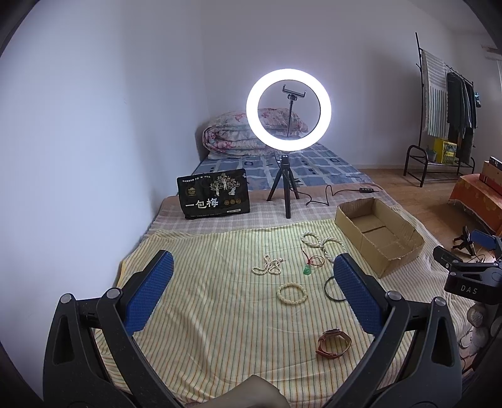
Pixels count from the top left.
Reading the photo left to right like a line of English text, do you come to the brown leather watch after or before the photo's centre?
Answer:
after
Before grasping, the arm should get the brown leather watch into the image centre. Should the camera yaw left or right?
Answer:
right
